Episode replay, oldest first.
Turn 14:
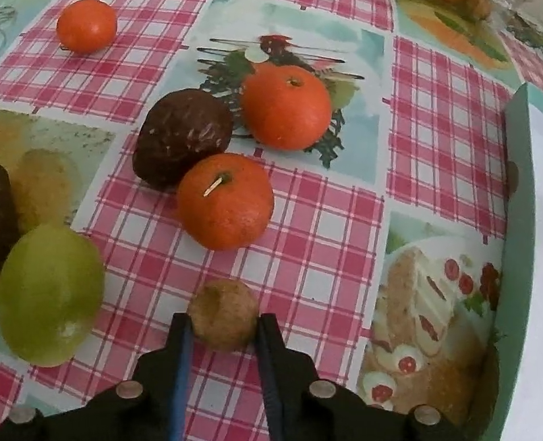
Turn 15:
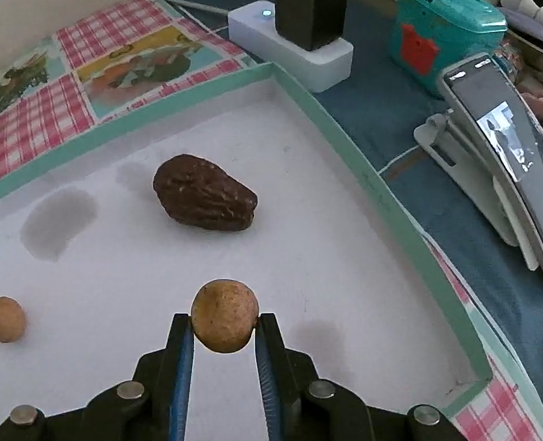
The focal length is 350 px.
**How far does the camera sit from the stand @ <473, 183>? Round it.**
approximately 8 inches

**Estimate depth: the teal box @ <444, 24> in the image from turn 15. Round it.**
approximately 8 inches

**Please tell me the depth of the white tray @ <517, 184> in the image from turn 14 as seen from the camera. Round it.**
approximately 6 inches

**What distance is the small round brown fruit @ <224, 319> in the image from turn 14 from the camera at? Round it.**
approximately 4 inches

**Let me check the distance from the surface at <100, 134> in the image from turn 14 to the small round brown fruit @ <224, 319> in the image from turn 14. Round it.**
approximately 4 inches

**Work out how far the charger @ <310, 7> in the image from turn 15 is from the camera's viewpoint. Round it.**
approximately 8 inches

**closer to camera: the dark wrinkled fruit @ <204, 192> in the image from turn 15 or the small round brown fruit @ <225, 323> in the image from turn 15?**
the small round brown fruit

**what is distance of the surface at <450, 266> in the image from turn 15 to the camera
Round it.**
approximately 7 inches

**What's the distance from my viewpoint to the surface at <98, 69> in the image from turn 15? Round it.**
approximately 11 inches

